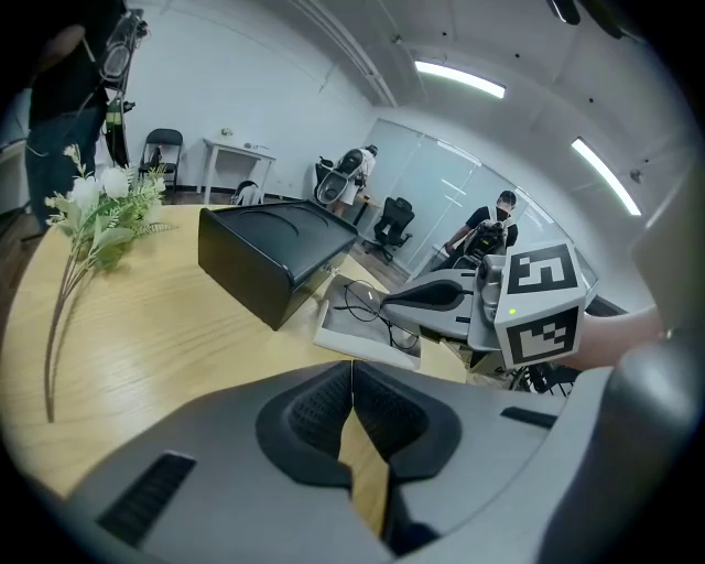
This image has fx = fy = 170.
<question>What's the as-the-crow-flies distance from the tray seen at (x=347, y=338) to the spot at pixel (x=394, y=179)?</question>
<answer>My estimate is 3.53 metres.</answer>
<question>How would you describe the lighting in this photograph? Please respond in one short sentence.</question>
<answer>The room is brightly lit by long ceiling lights.</answer>
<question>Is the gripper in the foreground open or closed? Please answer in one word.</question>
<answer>Closed</answer>
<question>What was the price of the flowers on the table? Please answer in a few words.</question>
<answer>The photo cannot show that.</answer>
